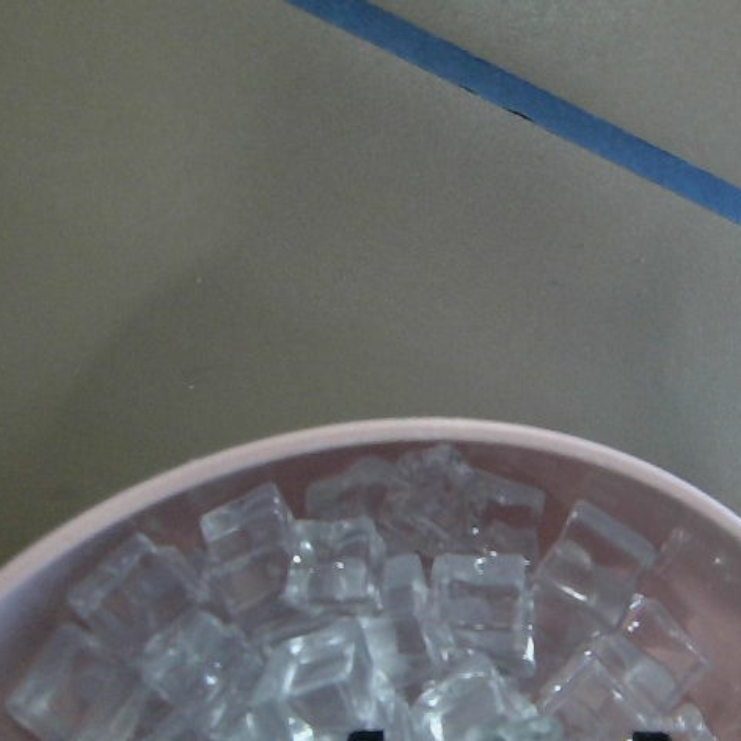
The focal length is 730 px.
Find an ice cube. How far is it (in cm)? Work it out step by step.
Position in the image: (482, 600)
Edge pixels: (432, 615), (531, 615)
Span in the image = 531 - 432 = 99 px
Physical span ≈ 2.4 cm
Distance from the camera = focal length · physical span / span in the image = 730 · 2.4 / 99 = 17.7 cm
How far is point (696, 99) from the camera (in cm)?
22.2
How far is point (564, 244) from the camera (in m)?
0.220
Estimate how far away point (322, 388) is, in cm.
21.3
